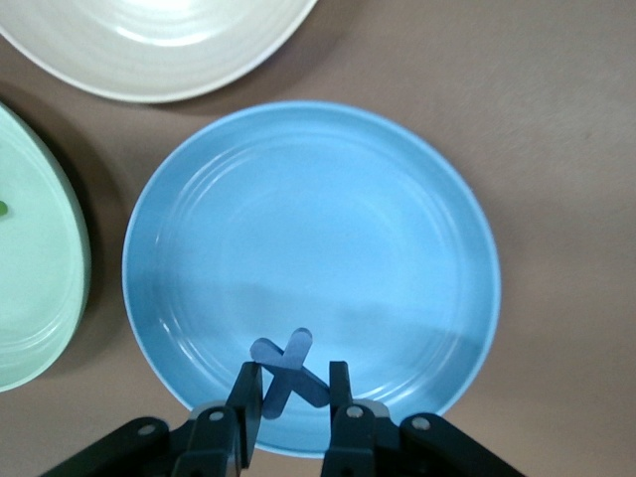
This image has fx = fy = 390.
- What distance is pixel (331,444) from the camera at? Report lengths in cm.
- 9.7 centimetres
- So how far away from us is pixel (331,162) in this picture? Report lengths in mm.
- 204 millimetres
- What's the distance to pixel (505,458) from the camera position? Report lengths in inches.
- 9.5 inches
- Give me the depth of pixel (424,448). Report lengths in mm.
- 99 millimetres
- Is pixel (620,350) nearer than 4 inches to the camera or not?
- No
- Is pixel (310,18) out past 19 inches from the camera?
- No
